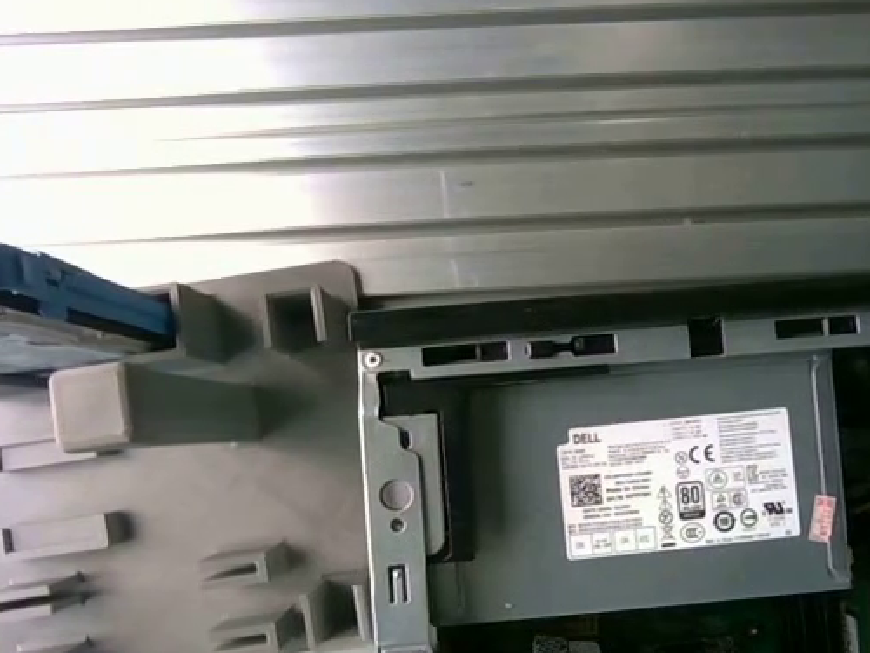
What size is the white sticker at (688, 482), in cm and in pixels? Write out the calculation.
Actual size ≈ 7.7 cm
Edges: (561, 496), (794, 472)
Size in the image = √((794 - 561)² + (496 - 472)²) = 234 px
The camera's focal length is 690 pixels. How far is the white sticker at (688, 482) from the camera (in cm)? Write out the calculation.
Distance from the camera = focal length · actual size / size in the image = 690 · 7.7 / 234 = 22.7 cm
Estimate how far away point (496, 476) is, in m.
0.222
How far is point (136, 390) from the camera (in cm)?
24.1
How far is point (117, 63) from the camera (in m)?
0.381
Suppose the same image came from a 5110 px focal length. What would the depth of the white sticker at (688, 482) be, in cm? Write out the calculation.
Distance from the camera = focal length · actual size / size in the image = 5110 · 7.7 / 234 = 168.1 cm
